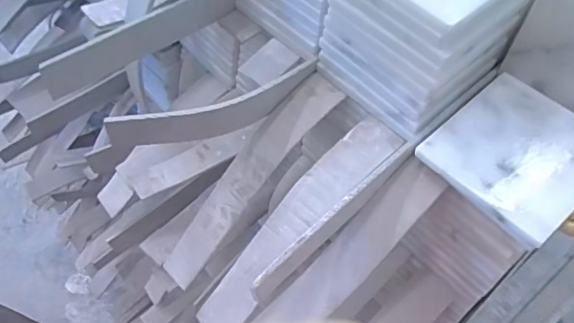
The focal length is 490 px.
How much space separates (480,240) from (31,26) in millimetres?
792

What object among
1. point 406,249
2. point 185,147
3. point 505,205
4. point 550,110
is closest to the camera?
point 505,205

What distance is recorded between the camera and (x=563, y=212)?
30.9 cm

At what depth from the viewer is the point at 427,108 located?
351 mm

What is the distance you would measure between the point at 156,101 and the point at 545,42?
18.91 inches

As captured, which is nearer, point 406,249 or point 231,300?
point 231,300

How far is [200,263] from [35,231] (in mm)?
1223

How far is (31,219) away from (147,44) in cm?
126.3

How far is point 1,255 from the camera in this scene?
1.43 metres

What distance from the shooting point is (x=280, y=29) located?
1.388 ft

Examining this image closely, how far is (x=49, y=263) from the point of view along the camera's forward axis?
1.41 m

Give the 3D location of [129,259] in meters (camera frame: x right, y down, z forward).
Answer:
(-0.260, 0.161, 0.810)

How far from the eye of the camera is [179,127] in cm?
37.6

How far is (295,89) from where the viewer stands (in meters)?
0.41

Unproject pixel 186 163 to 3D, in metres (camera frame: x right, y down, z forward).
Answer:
(-0.099, 0.002, 0.482)

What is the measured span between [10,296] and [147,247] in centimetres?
107.4

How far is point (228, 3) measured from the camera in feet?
1.47

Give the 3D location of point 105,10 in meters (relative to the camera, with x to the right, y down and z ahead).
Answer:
(-0.171, -0.143, 0.463)

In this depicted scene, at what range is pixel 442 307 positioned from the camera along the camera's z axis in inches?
16.50

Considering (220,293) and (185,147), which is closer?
(220,293)

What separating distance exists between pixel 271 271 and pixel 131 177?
0.22m

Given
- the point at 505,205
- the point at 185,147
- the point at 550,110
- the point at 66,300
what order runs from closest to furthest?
the point at 505,205, the point at 550,110, the point at 185,147, the point at 66,300
